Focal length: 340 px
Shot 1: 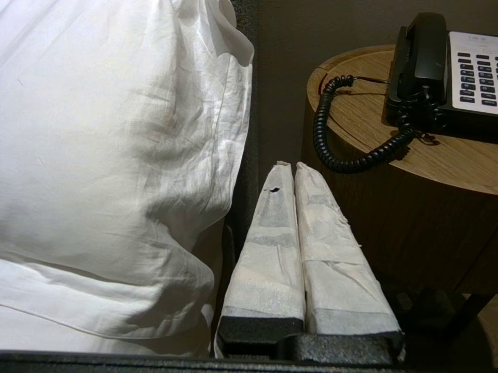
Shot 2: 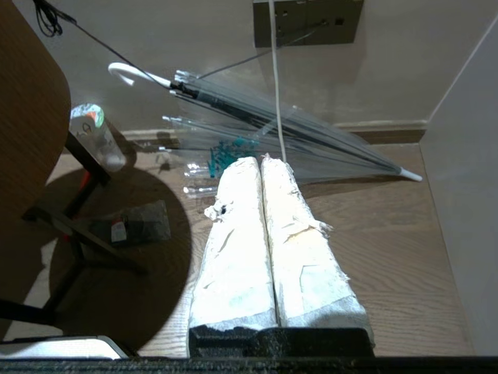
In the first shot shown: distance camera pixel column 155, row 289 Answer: about 0.272 m
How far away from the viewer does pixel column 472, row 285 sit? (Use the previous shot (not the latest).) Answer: about 0.395 m
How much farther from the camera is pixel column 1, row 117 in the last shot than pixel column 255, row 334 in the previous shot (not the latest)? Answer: 0.226 m
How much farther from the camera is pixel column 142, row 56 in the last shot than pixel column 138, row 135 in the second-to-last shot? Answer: 0.337 m
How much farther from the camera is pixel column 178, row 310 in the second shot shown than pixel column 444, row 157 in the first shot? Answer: 0.371 m
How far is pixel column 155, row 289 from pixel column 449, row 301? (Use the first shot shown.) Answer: about 0.854 m
